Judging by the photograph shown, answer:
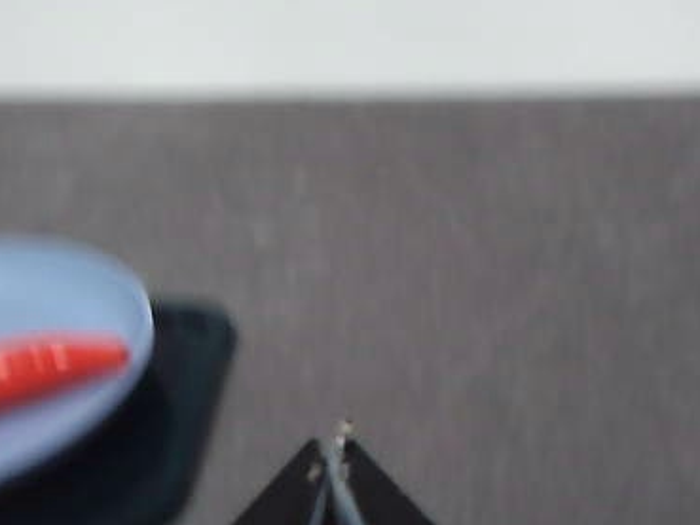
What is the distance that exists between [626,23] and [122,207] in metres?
0.46

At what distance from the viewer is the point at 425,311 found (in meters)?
0.46

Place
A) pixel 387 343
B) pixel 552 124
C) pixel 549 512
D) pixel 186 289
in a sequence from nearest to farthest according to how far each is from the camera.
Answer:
pixel 549 512, pixel 387 343, pixel 186 289, pixel 552 124

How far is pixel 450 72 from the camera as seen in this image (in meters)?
0.77

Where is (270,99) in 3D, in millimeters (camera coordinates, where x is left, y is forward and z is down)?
(71, 769, -146)

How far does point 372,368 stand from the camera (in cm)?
41.4

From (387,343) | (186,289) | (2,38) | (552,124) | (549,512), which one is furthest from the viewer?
(2,38)

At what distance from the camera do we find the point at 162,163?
64.0 cm

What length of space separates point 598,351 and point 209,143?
0.37m

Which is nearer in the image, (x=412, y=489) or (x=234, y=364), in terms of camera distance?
(x=412, y=489)

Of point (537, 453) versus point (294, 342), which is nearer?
point (537, 453)

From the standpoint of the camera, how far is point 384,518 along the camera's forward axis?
100mm

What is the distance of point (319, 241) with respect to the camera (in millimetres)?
529

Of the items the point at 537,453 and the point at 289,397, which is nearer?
the point at 537,453

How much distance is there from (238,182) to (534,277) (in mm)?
228

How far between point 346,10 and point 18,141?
11.64 inches

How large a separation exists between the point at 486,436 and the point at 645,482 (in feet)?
0.22

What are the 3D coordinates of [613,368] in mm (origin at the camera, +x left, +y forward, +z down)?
(-126, 411, 51)

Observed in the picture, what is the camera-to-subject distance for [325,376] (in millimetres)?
408

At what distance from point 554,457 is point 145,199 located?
341 millimetres

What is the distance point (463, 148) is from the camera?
0.66 meters

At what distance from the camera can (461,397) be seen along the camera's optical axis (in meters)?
0.39

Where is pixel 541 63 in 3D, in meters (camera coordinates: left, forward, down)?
(-0.168, 0.766, -0.175)
